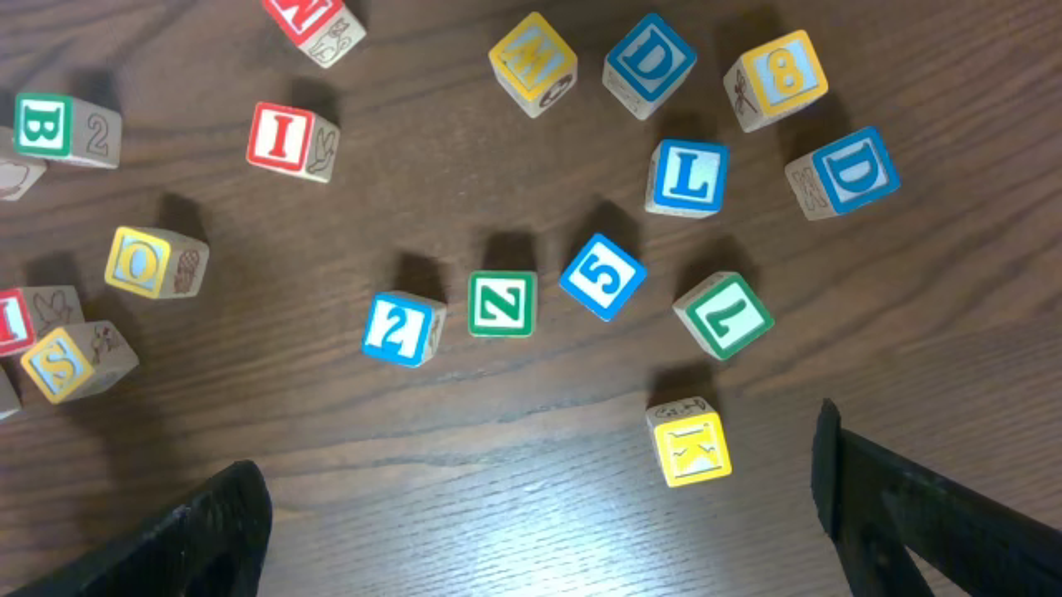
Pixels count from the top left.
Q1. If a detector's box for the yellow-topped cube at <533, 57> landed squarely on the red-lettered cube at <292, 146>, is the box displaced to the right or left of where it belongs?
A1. left

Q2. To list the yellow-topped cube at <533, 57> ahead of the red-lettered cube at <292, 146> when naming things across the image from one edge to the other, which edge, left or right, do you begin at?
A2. right

